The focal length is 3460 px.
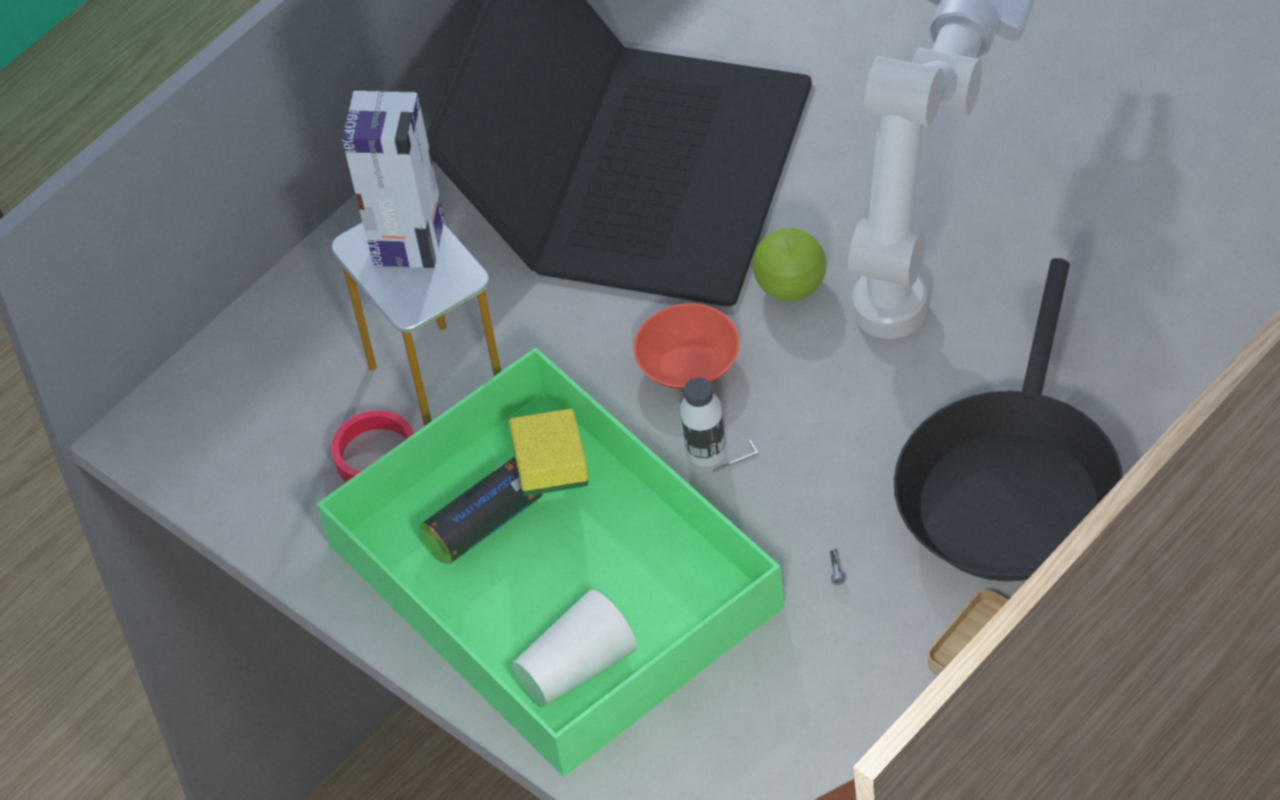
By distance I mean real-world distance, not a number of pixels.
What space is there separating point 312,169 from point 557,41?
32.4 cm

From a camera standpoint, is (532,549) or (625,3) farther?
(625,3)

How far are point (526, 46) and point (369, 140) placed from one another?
48.8 centimetres

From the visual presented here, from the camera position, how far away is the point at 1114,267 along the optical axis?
12.616 ft

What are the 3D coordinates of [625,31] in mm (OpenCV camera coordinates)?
(-17, -440, 4134)

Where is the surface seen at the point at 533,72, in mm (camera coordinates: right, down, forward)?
(-122, -374, 3956)

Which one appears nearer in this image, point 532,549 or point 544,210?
point 532,549

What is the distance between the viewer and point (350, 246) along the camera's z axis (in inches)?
145.34

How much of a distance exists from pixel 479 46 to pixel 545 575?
2.061ft

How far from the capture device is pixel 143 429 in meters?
3.84

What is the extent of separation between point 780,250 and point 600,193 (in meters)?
0.27

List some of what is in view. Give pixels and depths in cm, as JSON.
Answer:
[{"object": "box", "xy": [394, 178], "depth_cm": 355.1}, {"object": "bowl", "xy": [686, 344], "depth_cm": 383.1}]

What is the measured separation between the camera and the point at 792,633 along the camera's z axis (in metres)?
3.59

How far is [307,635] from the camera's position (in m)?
4.43

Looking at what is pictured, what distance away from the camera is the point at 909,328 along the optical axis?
3802 millimetres

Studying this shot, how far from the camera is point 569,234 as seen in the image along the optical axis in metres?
3.93

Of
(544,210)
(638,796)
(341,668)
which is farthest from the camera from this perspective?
(341,668)

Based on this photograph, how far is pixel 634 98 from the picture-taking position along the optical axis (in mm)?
4051
